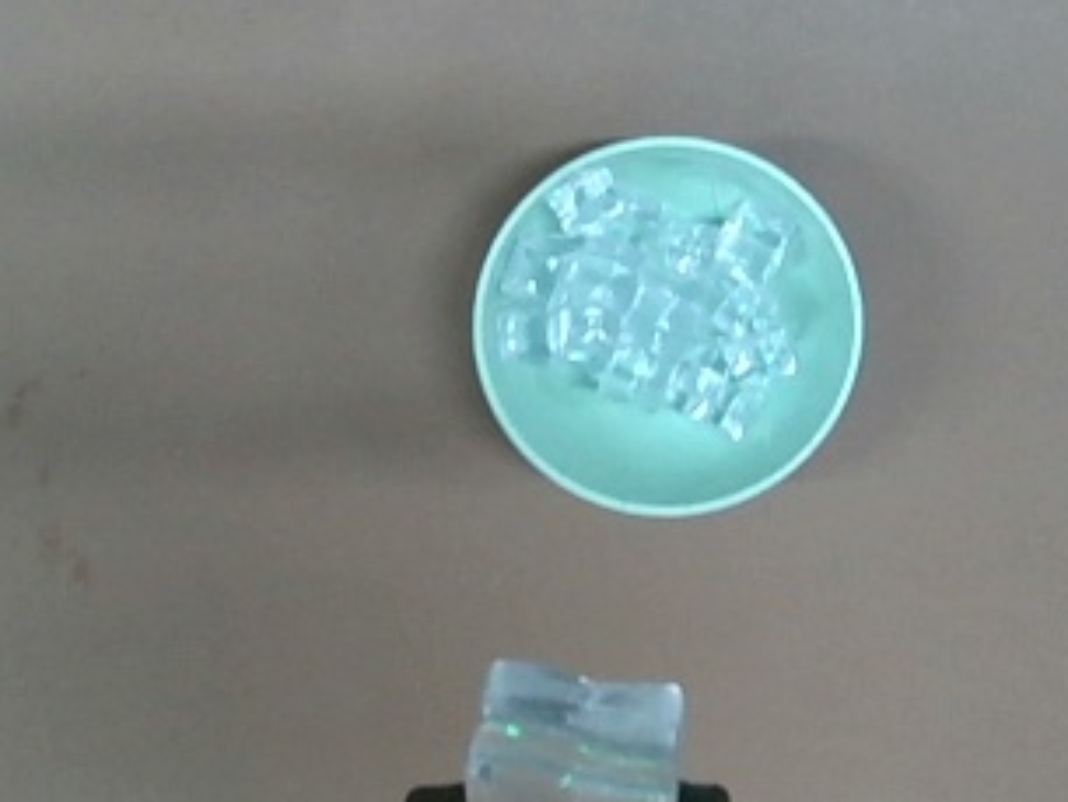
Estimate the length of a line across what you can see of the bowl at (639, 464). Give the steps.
True size ≈ 13.6 cm
Edge pixels: (474, 327), (863, 327)
Size in the image = 863 - 474 = 389 px
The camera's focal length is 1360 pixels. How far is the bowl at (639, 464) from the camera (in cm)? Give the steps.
Distance = focal length × true size / size in the image = 1360 × 13.6 / 389 = 47.5 cm
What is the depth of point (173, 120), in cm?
49.9
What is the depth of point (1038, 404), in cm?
53.2
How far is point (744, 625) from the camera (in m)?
0.556
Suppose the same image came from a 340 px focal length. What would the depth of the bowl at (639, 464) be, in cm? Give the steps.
Distance = focal length × true size / size in the image = 340 × 13.6 / 389 = 11.9 cm
